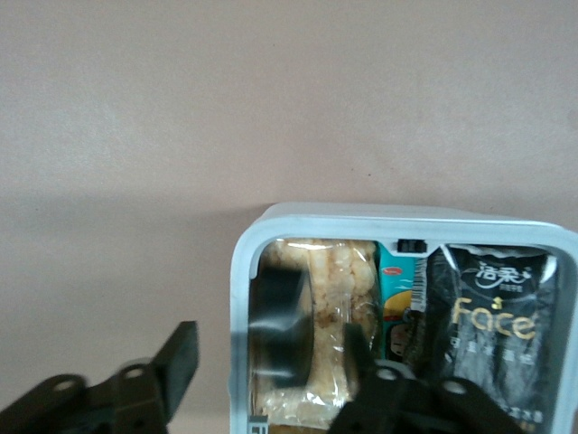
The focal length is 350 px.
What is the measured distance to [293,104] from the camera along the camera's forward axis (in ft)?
0.807

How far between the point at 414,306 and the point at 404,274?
0.062ft

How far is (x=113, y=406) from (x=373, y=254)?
5.19 inches

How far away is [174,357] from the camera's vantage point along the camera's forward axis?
0.416 feet

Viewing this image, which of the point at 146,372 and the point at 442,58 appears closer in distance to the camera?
the point at 146,372

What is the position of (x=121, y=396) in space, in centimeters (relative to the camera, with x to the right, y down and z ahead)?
(-4.9, 5.0, 9.9)

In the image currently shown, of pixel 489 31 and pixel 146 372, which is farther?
pixel 489 31

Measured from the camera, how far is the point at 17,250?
0.262 meters

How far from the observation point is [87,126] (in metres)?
0.249

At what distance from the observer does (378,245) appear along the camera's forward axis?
0.180 meters

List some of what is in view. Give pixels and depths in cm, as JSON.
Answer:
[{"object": "black foil wrapper", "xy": [501, 330], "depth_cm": 13.4}]

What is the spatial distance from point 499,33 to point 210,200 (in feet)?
0.763

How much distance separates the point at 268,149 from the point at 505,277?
0.551ft

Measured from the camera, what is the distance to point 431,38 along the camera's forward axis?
0.239 m

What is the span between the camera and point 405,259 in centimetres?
17.4

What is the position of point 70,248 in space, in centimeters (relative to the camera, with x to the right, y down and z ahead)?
(-16.6, 2.1, 26.1)

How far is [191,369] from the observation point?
0.488ft

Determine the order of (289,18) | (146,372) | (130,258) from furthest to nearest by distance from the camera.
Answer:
(130,258), (289,18), (146,372)
